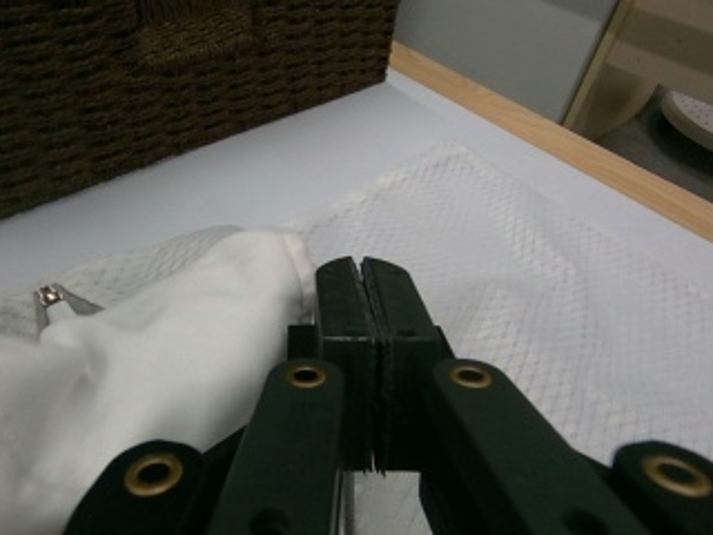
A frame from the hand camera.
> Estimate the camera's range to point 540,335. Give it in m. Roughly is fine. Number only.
0.26
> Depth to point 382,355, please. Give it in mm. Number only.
83
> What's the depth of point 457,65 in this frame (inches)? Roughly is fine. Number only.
62
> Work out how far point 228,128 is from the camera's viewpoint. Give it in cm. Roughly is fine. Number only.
35
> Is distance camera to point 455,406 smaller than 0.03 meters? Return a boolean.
False
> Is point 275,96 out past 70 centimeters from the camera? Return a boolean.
False
